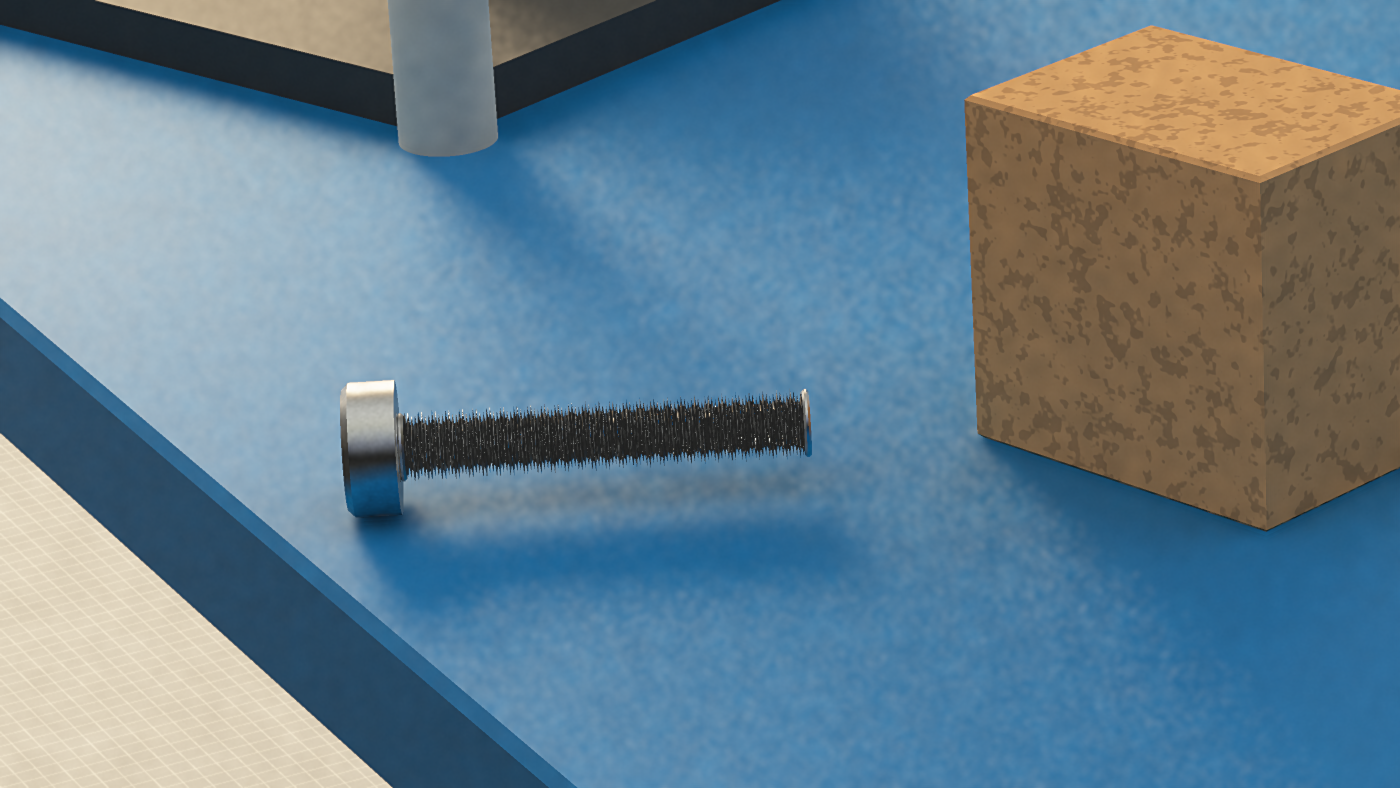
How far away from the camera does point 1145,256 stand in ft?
3.157

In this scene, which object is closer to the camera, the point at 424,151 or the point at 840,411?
the point at 840,411

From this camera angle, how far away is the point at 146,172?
1154mm

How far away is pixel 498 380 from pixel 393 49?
0.129 metres

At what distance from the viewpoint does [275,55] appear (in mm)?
1188

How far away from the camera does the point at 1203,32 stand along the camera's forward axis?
47.13 inches

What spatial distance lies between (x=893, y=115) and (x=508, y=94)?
0.255 ft

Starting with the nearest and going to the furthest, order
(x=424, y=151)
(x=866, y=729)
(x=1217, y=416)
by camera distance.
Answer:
1. (x=866, y=729)
2. (x=1217, y=416)
3. (x=424, y=151)

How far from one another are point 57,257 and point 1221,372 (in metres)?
0.260

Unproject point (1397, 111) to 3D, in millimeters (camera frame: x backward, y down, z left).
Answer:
(-963, -47, -115)

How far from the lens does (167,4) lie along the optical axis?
121.5 cm

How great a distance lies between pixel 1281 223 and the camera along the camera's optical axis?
94.4 cm

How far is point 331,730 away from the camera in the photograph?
976 millimetres

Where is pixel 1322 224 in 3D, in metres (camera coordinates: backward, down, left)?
(-0.952, -0.028, -0.101)

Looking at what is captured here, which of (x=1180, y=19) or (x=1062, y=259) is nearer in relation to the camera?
(x=1062, y=259)

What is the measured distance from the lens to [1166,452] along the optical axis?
3.191ft

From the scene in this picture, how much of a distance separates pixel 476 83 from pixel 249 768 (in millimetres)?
1256
